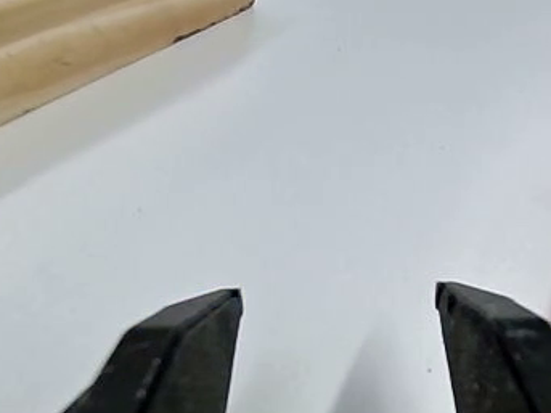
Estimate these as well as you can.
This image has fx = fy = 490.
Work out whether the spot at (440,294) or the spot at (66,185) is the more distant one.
The spot at (66,185) lies farther out.

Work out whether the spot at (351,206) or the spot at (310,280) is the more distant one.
The spot at (351,206) lies farther out.

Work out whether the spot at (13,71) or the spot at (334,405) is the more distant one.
The spot at (13,71) lies farther out.

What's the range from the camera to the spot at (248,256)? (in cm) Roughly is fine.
About 15 cm from the camera.

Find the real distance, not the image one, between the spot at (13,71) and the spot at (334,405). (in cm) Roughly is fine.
Straight line: 15 cm.

